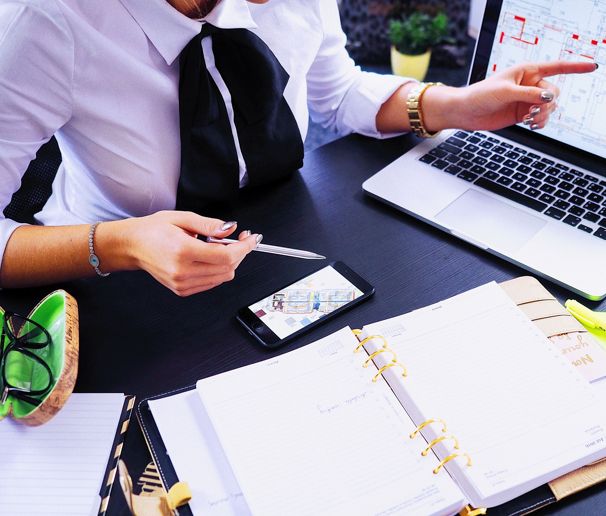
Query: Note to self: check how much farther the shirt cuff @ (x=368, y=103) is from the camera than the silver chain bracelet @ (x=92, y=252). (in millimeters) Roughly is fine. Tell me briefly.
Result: About 210 millimeters further away.
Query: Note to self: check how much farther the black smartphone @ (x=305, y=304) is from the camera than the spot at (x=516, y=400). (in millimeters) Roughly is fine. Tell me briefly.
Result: About 111 millimeters further away.
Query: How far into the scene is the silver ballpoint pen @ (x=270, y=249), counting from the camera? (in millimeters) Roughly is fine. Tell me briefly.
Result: Around 828 millimeters.
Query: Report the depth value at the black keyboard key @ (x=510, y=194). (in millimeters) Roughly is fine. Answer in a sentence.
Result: I'd estimate 912 millimeters.
